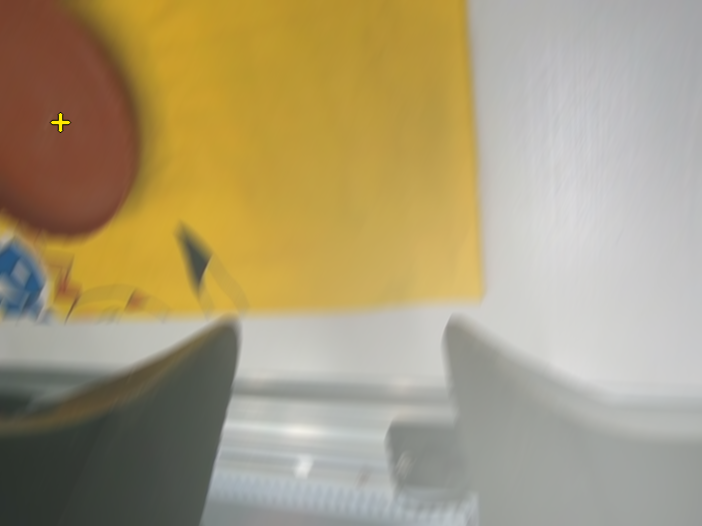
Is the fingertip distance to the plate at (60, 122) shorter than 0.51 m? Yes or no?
yes

